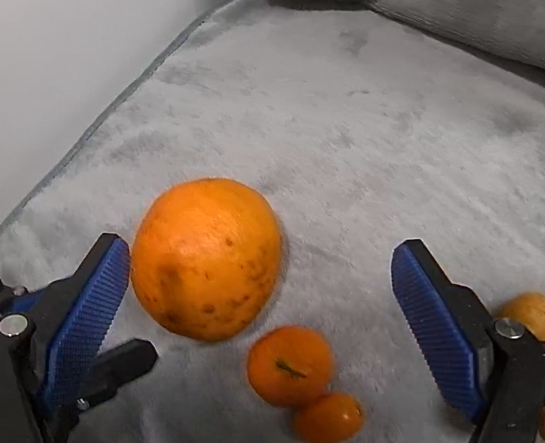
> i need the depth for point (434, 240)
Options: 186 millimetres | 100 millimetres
186 millimetres
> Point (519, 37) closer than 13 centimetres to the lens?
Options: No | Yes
No
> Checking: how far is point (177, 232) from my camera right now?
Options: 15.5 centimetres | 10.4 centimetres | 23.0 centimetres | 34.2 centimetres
15.5 centimetres
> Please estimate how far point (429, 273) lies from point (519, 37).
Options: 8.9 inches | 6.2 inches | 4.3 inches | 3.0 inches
6.2 inches
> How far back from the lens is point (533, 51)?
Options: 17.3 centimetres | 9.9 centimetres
17.3 centimetres
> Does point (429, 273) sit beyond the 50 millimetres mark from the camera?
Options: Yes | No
Yes
